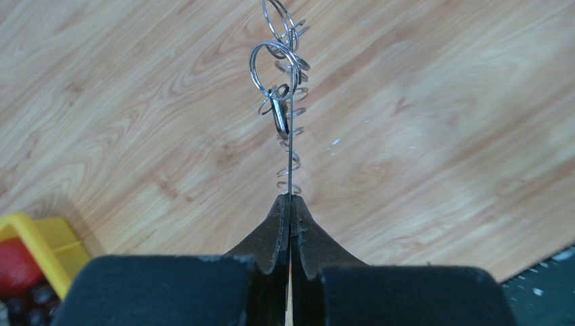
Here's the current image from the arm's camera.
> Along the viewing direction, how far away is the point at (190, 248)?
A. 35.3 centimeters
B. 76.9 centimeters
A
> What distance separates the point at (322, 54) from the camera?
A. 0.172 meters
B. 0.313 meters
B
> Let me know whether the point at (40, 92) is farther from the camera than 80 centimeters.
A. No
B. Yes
A
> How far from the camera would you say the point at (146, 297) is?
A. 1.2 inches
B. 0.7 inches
A
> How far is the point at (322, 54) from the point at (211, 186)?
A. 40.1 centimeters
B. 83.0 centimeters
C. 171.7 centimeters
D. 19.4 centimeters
D
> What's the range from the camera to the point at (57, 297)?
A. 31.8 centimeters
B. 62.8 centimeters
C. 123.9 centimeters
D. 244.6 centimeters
A
